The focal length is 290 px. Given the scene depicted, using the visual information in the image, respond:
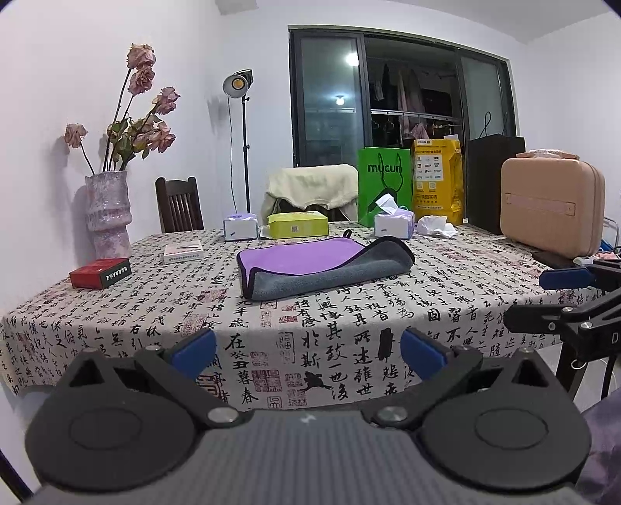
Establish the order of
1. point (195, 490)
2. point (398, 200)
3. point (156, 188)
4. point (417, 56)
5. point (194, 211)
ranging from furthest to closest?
point (417, 56)
point (194, 211)
point (156, 188)
point (398, 200)
point (195, 490)

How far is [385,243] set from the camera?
0.499 m

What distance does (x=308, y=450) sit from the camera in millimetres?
48

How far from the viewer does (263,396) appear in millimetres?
343

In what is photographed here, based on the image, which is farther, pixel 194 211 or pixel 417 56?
pixel 417 56

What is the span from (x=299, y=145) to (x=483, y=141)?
5.676 ft

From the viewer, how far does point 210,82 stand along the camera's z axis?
5.798 ft

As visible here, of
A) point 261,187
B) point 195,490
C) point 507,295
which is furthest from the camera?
point 261,187

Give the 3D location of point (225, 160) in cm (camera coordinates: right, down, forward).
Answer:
(-62.3, -73.6, 201.0)

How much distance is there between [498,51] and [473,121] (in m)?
1.031

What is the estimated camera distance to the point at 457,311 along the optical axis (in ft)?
1.109

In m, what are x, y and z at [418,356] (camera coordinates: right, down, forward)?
(0.049, 0.043, 0.118)

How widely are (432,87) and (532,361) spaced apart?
4190mm

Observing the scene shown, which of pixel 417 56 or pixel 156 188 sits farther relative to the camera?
pixel 417 56

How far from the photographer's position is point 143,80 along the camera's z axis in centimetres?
49.6

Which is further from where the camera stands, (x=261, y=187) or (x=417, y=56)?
(x=417, y=56)

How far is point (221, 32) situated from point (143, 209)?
6.297ft

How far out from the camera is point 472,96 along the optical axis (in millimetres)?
2245

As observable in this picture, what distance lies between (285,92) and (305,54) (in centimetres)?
47.7

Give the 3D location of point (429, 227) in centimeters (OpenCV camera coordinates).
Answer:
(35.0, -9.1, 78.9)

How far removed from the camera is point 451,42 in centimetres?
202.0

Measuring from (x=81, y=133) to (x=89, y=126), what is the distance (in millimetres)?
139

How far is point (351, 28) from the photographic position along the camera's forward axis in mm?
1983
